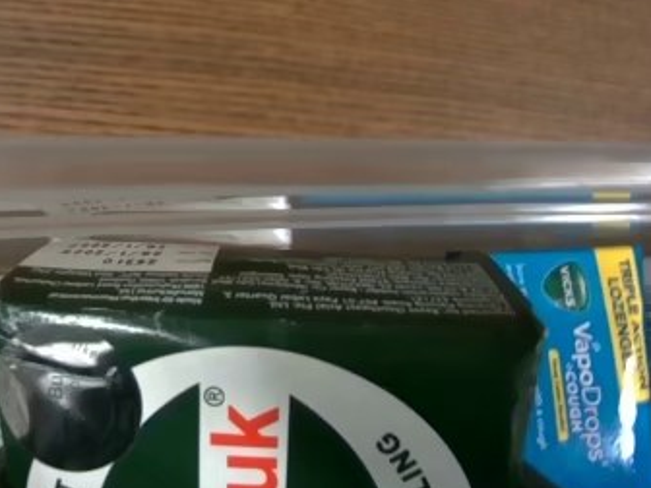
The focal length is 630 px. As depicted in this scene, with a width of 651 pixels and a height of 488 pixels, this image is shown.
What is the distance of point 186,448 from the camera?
0.069 m

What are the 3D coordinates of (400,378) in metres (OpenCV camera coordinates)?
(0.008, 0.014, 0.068)

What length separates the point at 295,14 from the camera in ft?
0.545

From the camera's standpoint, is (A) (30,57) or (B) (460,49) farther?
(B) (460,49)

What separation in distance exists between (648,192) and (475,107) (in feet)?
0.198

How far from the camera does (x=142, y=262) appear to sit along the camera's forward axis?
0.255 feet

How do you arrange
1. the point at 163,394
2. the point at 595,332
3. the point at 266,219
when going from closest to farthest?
the point at 163,394, the point at 595,332, the point at 266,219

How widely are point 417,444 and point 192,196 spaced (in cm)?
10.0

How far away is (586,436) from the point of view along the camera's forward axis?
13.7 centimetres

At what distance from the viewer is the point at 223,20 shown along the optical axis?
0.160m

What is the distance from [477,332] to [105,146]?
11.1cm

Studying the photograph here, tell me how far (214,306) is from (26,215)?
95 mm

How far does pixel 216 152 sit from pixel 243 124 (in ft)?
0.033

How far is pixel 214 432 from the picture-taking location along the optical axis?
69mm

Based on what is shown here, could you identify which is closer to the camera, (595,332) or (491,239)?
(595,332)

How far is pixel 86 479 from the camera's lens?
0.069m

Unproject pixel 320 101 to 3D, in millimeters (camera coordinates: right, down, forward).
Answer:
(-2, -38, 167)

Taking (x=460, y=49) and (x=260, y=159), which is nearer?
(x=260, y=159)

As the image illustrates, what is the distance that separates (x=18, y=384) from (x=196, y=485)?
0.023 metres

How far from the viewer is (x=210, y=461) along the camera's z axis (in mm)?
69

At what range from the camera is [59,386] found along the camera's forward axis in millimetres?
66

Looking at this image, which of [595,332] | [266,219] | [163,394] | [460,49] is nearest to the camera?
[163,394]

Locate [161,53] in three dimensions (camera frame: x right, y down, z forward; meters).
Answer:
(-0.041, -0.048, 0.154)
